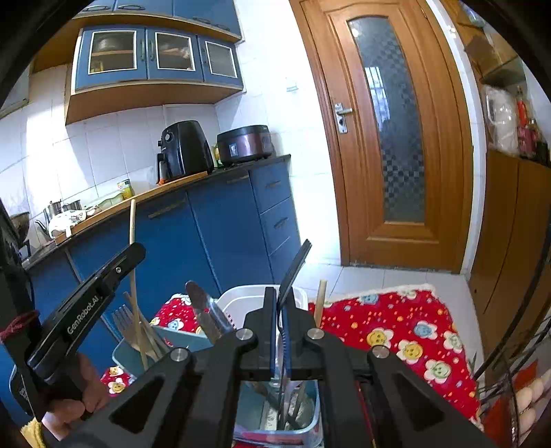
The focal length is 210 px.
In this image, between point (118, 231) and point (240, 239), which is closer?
point (118, 231)

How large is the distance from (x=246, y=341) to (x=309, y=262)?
1.530 m

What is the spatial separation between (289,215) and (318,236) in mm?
266

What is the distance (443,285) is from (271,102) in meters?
1.569

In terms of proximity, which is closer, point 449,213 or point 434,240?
point 449,213

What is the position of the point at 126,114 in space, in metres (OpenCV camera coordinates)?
(-0.836, -0.695, 0.800)

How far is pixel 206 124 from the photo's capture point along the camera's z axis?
4.306 ft

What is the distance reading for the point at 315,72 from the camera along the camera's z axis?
3.050 ft

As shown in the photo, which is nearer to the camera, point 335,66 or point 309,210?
point 335,66

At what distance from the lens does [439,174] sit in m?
0.863

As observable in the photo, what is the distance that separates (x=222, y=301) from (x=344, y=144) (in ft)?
3.626

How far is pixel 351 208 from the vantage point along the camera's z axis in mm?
1231

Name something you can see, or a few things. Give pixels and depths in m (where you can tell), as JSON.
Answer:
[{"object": "thin dark-handled utensil", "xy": [297, 267]}, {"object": "steel blade", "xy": [207, 312], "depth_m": 0.146}, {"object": "red floral cloth", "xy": [406, 331], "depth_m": 0.247}, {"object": "fork", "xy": [122, 322], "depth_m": 0.160}, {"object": "blue holder", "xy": [131, 358]}]

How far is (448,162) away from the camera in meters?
0.803

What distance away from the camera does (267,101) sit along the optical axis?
116.3 centimetres

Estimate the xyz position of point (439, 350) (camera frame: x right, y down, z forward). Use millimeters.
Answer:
(224, 152, 195)

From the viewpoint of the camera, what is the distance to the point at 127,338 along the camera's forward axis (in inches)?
6.31

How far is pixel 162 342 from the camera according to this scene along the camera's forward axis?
0.594ft
